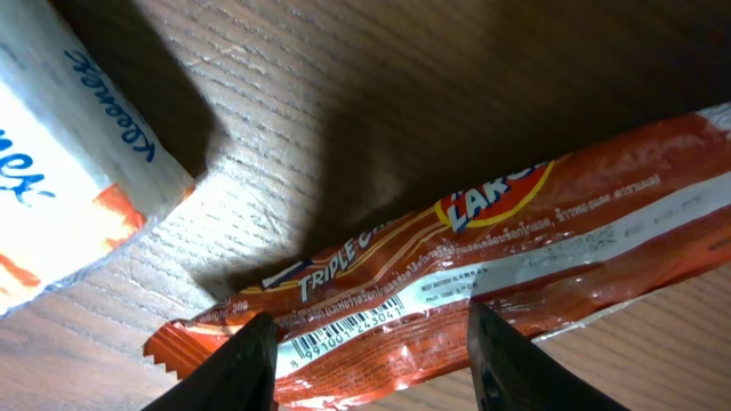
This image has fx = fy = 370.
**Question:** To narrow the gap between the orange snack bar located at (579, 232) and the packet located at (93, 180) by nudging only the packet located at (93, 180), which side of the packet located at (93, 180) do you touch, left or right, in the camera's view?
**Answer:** left

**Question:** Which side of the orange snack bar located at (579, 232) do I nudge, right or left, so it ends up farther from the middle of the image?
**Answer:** left

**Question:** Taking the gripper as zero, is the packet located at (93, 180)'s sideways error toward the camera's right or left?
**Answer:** left

